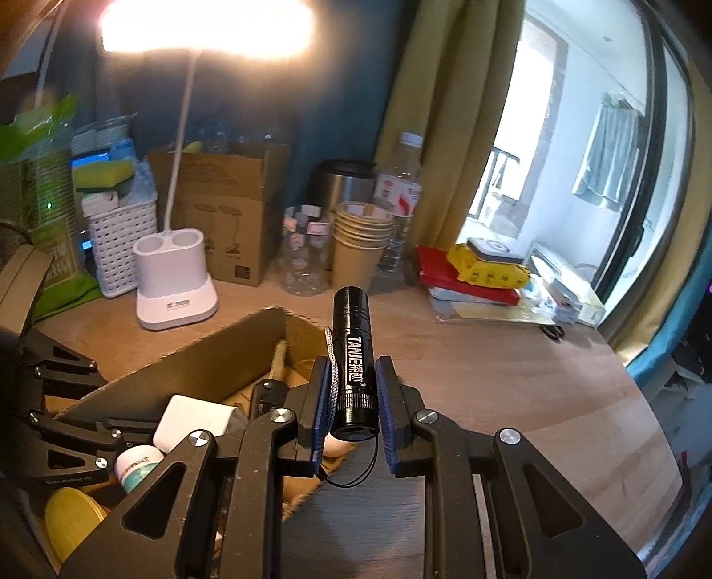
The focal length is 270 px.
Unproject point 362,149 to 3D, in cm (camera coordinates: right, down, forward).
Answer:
(1.5, -21.1, 37.3)

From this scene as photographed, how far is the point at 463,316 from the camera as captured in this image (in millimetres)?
377

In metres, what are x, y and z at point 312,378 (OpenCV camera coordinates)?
(-0.015, 0.033, 0.101)

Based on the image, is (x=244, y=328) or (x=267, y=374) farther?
(x=267, y=374)

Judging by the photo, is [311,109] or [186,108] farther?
[311,109]

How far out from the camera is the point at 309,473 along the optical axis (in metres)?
0.065

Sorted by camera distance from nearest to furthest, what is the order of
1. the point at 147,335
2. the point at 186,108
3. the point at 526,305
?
the point at 186,108, the point at 147,335, the point at 526,305

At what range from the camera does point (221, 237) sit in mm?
311

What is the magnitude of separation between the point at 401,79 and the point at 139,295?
442mm

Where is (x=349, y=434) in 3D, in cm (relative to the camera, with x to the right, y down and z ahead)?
(-0.1, 5.9, 10.2)

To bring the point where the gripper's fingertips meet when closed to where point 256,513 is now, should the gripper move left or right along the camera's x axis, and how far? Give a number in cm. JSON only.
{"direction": "left", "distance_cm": 2.2}

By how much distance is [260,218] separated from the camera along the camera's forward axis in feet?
0.983

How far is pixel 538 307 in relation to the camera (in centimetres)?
41.3

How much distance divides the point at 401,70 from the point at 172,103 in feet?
1.166

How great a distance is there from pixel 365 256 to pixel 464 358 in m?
0.174

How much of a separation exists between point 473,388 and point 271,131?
41.4 centimetres

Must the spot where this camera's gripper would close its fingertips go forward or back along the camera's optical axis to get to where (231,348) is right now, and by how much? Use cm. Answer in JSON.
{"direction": "forward", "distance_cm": 6.8}

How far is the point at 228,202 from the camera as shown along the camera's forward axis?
28.6cm

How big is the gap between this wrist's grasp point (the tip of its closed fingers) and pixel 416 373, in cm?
17.1

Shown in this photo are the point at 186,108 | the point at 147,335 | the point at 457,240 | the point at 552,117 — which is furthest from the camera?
the point at 552,117

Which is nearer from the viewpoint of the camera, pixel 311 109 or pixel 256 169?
pixel 256 169

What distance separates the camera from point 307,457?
66 mm

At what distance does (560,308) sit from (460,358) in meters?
0.274

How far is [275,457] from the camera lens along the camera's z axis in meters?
0.062

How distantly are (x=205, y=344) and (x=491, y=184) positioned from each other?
2310 millimetres

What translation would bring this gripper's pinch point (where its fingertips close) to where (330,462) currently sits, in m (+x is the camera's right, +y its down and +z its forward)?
(-0.017, 0.089, 0.044)

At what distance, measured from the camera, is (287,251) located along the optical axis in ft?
1.057
